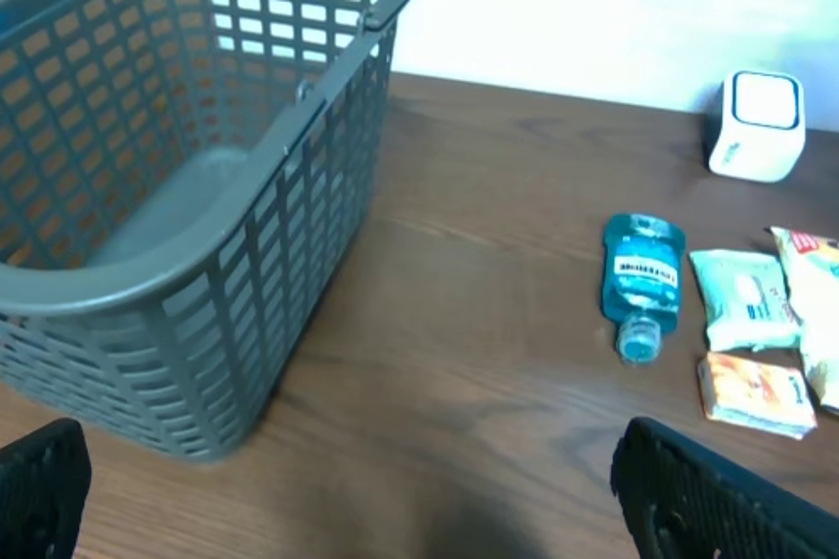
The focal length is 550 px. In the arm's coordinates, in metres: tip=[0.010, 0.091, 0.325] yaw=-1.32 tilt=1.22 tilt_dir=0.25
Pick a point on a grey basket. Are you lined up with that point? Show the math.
Grey basket: pixel (191, 355)
Spot straight below the gripper: below the image
Gap right in the image ≈ -0.079 m
Gap up in the image ≈ 0.114 m
Image right, in the arm's axes = (cos(yaw), sin(yaw)) = (cos(-1.32), sin(-1.32)) = (0.248, -0.969)
Image up, in the arm's axes = (-sin(yaw), cos(yaw)) = (0.969, 0.248)
Move = gap right × image right + gap up × image up = -0.079 × (0.248, -0.969) + 0.114 × (0.969, 0.248) = (0.091, 0.105) m
Goal = tip + move = (0.010, 0.091) + (0.091, 0.105) = (0.101, 0.196) m
Distance to move = √(0.091² + 0.105²) = 0.139 m
Lined up (within 0.02 m)? 0.139 ≥ 0.02, so no
